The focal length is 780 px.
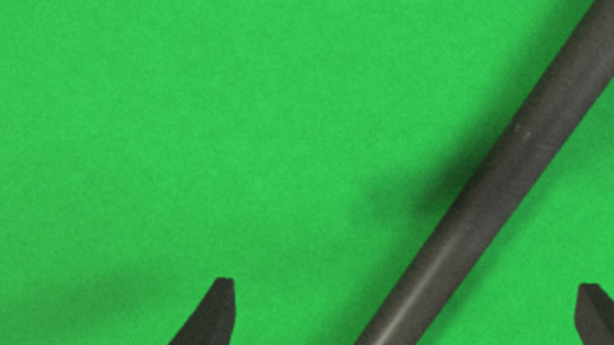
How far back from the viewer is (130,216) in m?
0.15

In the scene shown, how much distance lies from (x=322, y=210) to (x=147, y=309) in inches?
1.69

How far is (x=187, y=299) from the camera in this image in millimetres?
160

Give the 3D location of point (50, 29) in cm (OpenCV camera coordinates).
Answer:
(-4.6, -2.6, 14.2)

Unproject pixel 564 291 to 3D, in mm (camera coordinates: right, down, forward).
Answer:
(52, 24, 154)

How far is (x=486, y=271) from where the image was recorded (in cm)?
15.3

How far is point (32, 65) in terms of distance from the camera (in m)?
0.14

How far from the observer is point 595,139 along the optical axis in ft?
0.47

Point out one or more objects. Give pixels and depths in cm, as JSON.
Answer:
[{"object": "pen", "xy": [507, 174], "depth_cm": 13.5}]

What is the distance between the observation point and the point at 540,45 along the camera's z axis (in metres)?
0.14

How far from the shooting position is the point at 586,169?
0.14 meters

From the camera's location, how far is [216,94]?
144mm
